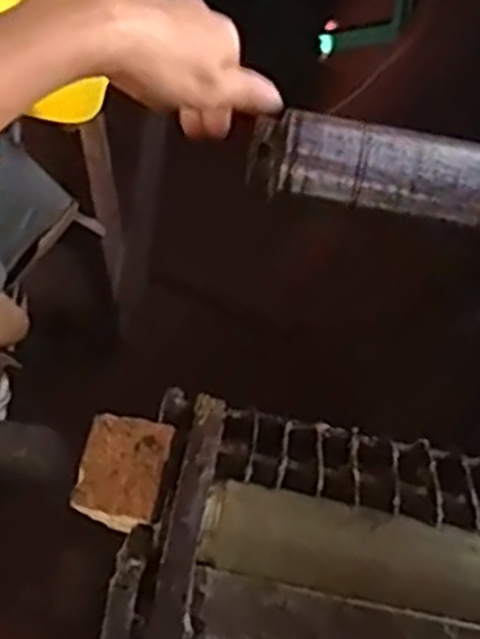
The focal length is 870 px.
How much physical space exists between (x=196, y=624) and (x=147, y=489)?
0.193ft

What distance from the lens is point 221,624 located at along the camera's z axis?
0.33 m

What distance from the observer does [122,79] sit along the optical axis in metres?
0.37

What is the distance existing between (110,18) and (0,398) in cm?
54.4

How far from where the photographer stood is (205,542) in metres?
0.34

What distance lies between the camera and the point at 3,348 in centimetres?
78.1

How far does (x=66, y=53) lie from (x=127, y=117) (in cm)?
83.6

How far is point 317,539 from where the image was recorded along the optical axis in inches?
13.37

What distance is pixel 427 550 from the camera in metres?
0.34

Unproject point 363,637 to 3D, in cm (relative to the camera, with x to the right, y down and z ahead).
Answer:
(4.5, 11.5, 33.6)

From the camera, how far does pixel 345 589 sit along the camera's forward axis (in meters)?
0.34

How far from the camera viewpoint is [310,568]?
337 millimetres

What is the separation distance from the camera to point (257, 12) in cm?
159.7

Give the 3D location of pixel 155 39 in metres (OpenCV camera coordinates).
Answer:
(-0.037, -0.121, 0.365)

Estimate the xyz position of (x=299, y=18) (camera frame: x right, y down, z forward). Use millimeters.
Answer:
(117, -604, 1696)
